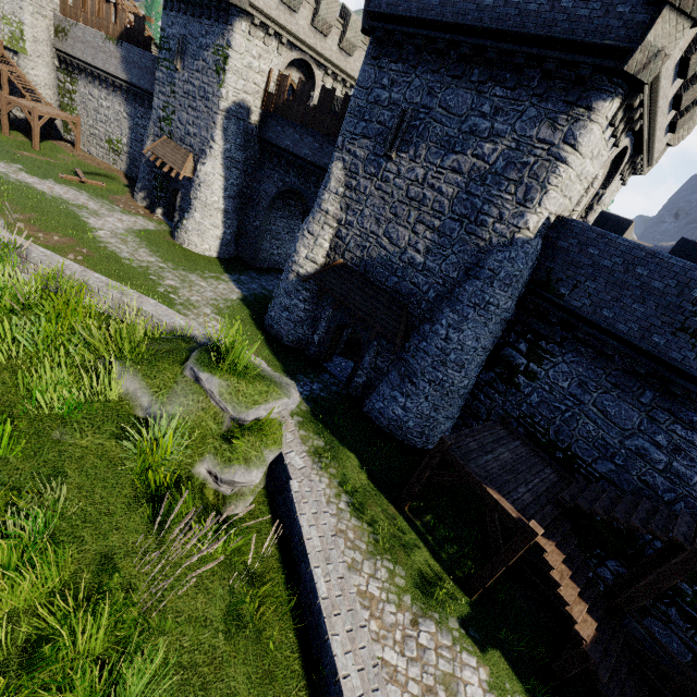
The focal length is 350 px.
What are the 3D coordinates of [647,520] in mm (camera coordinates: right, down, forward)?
(7667, 4399, 8938)

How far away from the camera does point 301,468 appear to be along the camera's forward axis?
5.79 metres

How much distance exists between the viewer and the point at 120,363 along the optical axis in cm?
561

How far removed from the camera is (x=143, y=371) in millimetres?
5566

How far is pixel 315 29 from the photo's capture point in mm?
21766

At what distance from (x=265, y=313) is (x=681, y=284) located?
18.1 m

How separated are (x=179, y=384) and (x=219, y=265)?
20.8 metres

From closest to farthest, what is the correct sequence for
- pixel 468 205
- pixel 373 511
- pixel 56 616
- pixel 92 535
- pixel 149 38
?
pixel 56 616
pixel 92 535
pixel 373 511
pixel 468 205
pixel 149 38

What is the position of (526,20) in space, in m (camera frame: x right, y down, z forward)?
(5.29, -9.76, 10.36)

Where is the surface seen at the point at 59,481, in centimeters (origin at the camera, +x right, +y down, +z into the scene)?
(-315, 145, 379)

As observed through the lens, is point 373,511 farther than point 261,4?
No

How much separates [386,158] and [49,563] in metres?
15.6

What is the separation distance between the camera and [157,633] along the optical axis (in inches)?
135

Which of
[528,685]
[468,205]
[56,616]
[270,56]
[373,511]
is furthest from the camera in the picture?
[270,56]

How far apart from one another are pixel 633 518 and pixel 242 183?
26909mm

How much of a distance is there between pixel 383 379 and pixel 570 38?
12.6 m

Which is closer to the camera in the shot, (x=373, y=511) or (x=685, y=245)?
(x=373, y=511)

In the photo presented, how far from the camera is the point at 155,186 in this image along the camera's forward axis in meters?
27.9

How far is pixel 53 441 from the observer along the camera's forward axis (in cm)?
457

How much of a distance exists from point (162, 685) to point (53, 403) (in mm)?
3760

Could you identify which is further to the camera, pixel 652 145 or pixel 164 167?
pixel 164 167

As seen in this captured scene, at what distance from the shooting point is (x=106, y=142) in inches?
1303

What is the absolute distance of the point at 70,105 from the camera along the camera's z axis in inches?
1335
